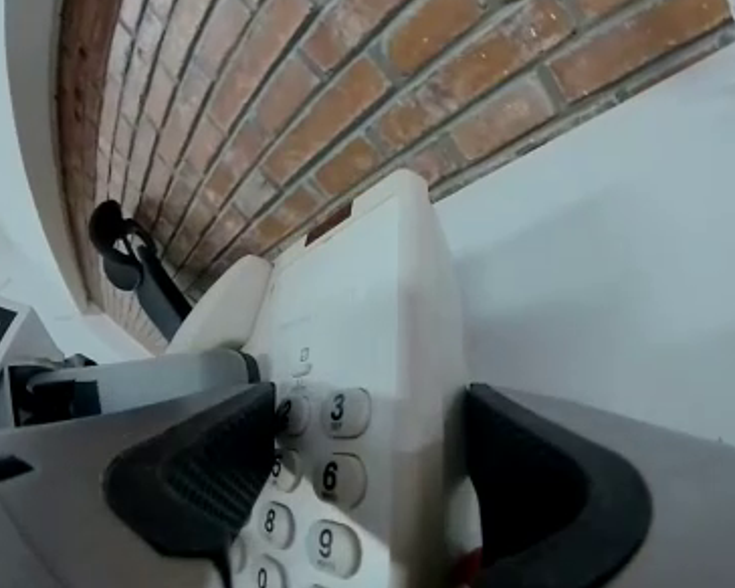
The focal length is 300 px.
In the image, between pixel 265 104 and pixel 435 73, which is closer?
pixel 435 73

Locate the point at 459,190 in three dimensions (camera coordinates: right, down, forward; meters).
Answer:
(0.112, -0.122, 0.344)

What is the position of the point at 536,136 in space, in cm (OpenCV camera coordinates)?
(17.8, -15.8, 26.5)

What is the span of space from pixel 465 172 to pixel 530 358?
0.230 meters

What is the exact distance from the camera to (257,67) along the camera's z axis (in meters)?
0.301

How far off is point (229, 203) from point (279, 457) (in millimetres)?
509

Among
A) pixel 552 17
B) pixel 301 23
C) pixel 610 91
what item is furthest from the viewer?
pixel 301 23

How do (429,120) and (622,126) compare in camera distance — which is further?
(429,120)

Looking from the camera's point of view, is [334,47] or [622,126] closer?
[622,126]

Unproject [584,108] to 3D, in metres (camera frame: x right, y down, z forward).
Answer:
(0.216, -0.173, 0.225)

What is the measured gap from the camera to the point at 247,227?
21.48 inches

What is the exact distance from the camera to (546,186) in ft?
0.775

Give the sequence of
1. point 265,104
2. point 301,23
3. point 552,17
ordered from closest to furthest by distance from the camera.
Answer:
point 552,17 → point 301,23 → point 265,104

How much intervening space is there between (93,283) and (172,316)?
1.668 meters

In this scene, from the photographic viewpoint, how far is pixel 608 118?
8.42 inches

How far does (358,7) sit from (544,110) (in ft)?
0.709

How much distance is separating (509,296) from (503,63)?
21.9 centimetres

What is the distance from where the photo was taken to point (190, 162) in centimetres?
46.8

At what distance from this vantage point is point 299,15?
0.787ft

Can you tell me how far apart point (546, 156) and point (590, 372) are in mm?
213

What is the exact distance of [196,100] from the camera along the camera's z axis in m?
0.364

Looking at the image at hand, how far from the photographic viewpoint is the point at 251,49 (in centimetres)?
28.4

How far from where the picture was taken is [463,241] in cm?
28.7
